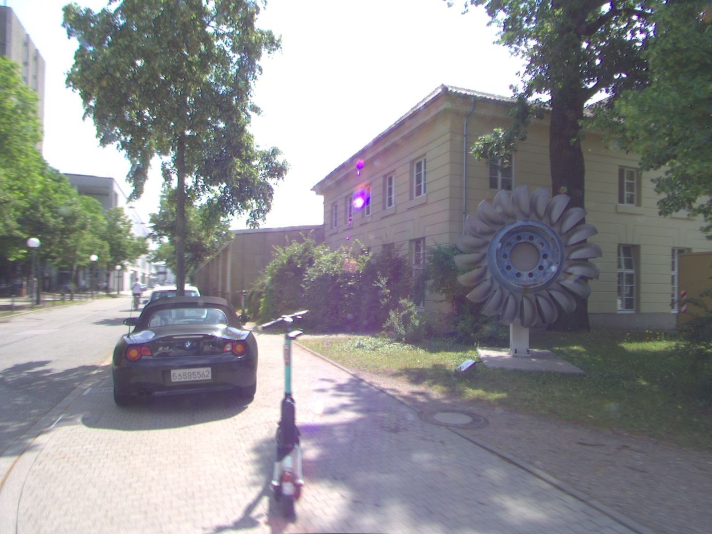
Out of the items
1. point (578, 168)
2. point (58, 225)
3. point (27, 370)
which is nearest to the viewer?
point (27, 370)

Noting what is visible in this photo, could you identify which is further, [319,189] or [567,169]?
[319,189]

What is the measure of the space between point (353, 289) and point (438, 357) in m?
6.44

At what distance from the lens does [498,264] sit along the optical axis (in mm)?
8186

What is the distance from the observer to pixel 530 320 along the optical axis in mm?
7863

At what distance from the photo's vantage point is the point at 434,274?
1179 centimetres

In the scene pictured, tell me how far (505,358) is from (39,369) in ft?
27.9

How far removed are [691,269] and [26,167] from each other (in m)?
34.4

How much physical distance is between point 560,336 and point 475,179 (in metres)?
6.04

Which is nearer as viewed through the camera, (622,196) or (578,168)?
(578,168)

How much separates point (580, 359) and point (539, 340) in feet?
11.4

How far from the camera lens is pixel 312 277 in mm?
14424

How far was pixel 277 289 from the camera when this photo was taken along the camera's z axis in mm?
14954

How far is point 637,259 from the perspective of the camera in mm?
19206

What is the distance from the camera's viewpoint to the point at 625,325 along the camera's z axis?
1848 centimetres

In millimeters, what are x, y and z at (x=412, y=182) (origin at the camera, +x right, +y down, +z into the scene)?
(2324, -3392, 18373)

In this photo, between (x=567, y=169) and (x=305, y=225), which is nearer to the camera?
(x=567, y=169)

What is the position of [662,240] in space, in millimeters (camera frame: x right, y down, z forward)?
(13199, -1106, 19555)

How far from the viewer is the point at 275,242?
27.8m

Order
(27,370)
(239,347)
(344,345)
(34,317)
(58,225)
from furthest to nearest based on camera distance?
(58,225)
(34,317)
(344,345)
(27,370)
(239,347)

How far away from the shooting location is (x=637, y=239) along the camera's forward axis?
62.2 feet

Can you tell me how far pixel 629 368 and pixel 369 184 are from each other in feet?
53.2

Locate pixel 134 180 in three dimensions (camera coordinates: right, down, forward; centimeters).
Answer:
(-567, -212, 1096)
